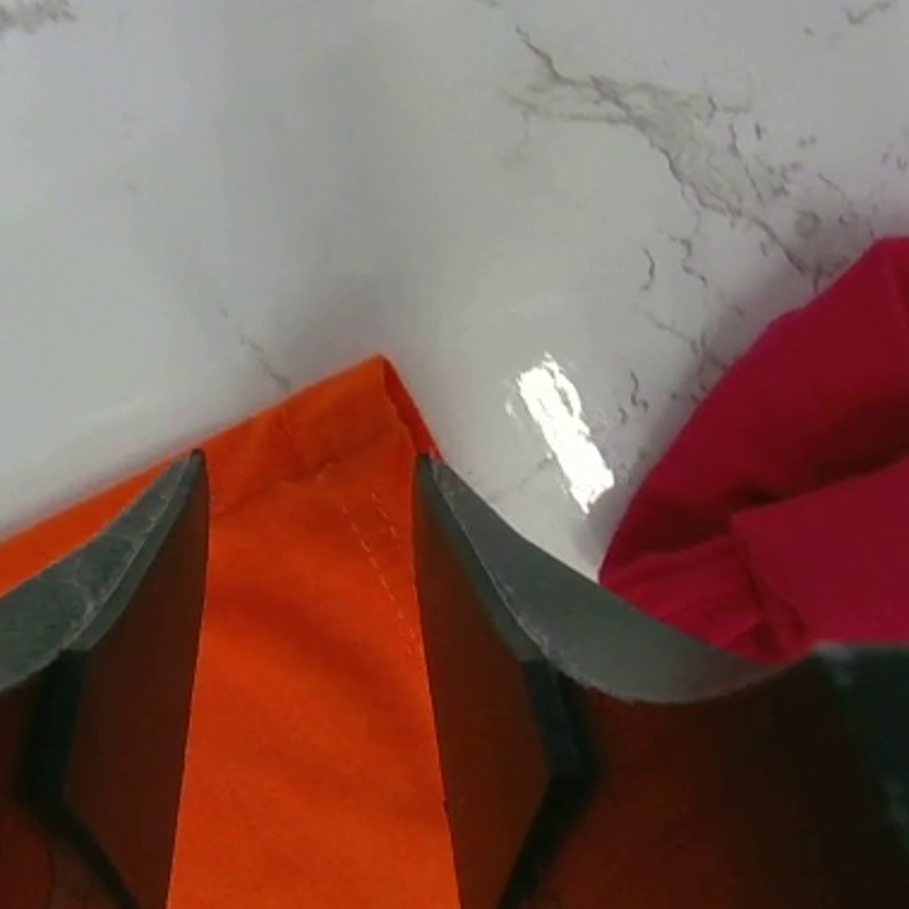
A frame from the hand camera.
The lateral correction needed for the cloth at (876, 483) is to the right.
